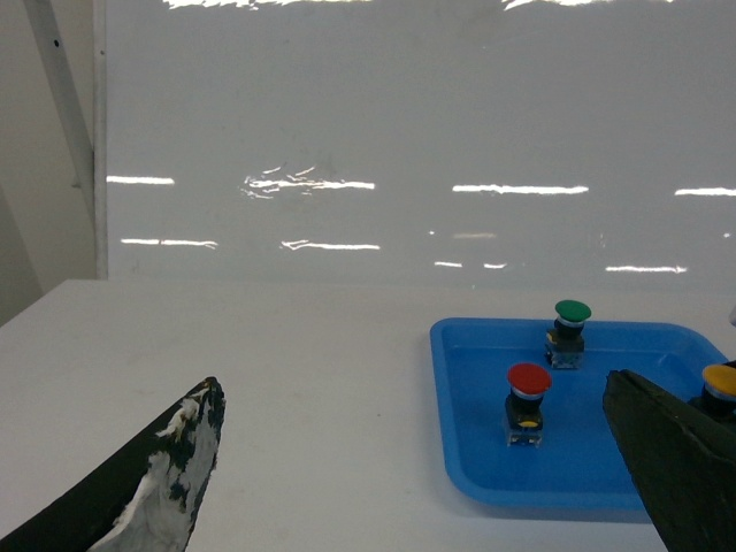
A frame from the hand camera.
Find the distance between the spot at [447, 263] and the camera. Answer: Maybe 28in.
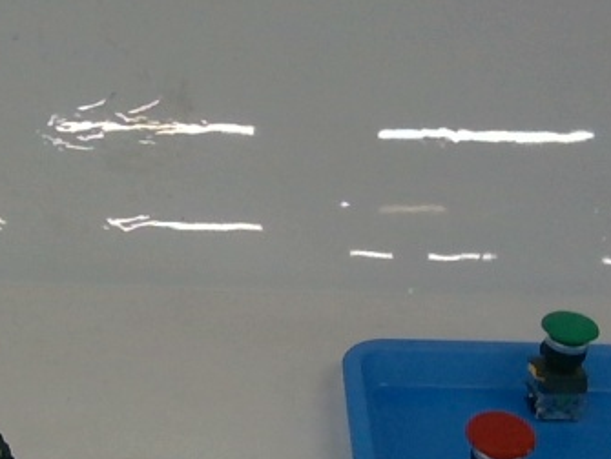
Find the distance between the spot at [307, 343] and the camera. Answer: Maybe 25in.
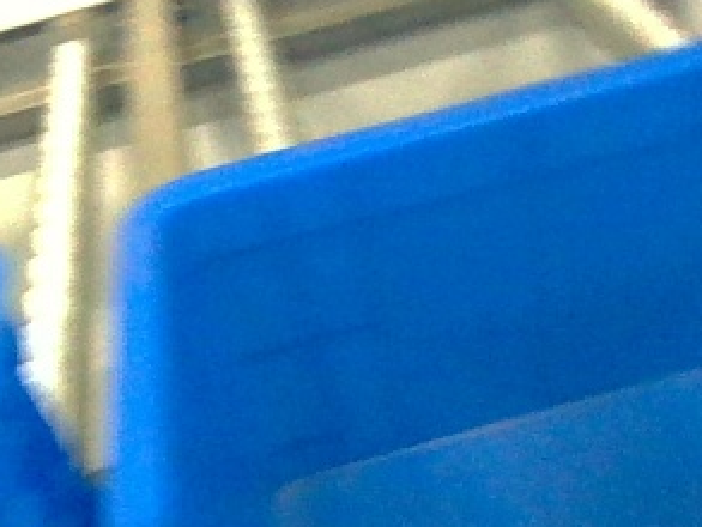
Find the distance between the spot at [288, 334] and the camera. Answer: Maybe 15in.
